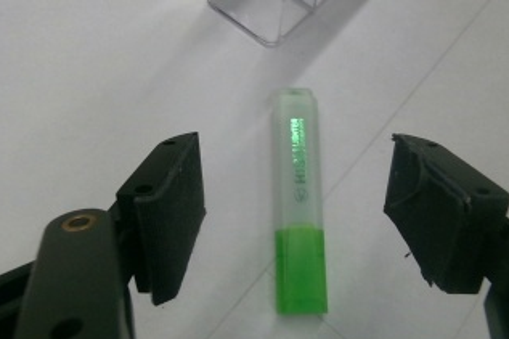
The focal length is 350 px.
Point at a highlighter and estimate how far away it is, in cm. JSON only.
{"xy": [299, 200], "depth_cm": 17.3}
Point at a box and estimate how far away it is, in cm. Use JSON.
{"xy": [273, 18], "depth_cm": 22.3}
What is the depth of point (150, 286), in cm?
8.7
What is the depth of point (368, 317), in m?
0.17
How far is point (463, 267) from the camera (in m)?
0.09
